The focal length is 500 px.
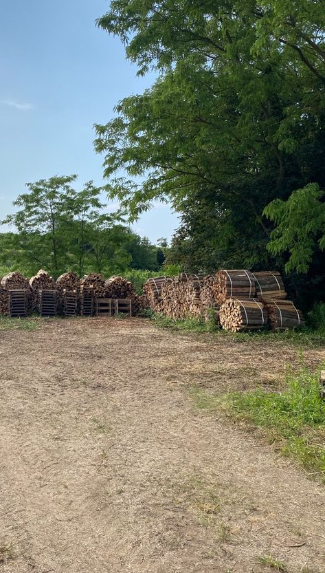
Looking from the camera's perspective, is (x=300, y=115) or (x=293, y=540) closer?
(x=293, y=540)

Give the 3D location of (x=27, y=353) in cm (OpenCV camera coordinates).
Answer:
(-257, 127, 956)

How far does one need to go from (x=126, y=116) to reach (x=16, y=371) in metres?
9.08

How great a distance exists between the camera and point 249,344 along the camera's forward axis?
10335 mm

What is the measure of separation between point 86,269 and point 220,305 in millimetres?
12767

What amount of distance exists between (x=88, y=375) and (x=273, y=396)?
9.67ft

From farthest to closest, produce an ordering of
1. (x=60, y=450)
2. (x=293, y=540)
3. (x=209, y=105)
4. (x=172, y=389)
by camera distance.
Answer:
(x=209, y=105), (x=172, y=389), (x=60, y=450), (x=293, y=540)

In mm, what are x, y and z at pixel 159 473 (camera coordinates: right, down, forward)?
(-27, 1460, 3909)

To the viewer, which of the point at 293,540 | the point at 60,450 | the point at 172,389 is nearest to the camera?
the point at 293,540

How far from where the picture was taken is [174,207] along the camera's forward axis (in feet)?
56.5

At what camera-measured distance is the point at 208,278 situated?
13.2 meters

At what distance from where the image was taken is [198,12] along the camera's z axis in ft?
42.2

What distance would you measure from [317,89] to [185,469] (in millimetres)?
12172

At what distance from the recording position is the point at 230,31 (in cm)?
1241

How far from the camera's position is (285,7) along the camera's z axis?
10.1 m

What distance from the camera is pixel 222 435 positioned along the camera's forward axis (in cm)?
476

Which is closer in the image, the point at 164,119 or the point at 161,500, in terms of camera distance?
the point at 161,500

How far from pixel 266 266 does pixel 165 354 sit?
568 centimetres

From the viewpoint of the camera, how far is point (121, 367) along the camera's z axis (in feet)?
26.3

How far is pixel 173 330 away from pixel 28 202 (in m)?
13.5

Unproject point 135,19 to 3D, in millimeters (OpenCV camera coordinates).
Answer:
(-767, -7633, 14142)

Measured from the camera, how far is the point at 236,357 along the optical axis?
884 cm

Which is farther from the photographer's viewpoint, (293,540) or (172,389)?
(172,389)
